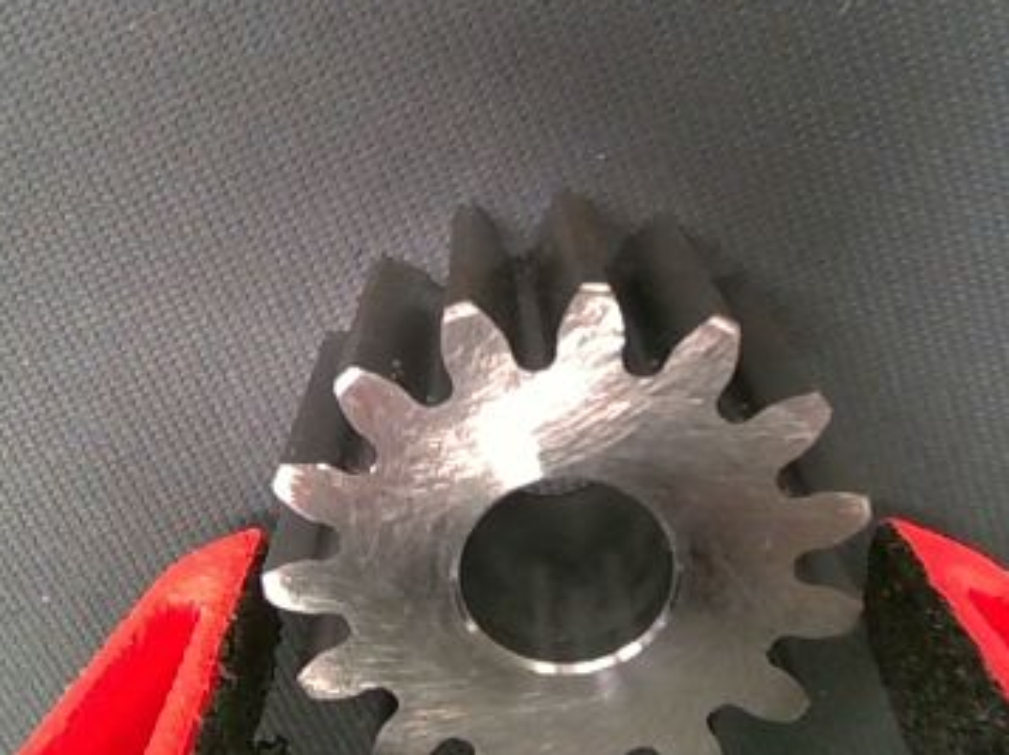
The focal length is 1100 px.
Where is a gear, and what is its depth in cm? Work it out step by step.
Position in the image: (569, 544)
Opposite edges: (316, 698), (765, 355)
Apparent span = sqrt((765 - 316)**2 + (698 - 355)**2) = 565 px
True span ~ 4.3 cm
Depth = focal length * true span / apparent span = 1100 * 4.3 / 565 = 8.4 cm
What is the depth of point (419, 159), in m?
0.09
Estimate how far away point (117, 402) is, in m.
0.10
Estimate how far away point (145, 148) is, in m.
0.09
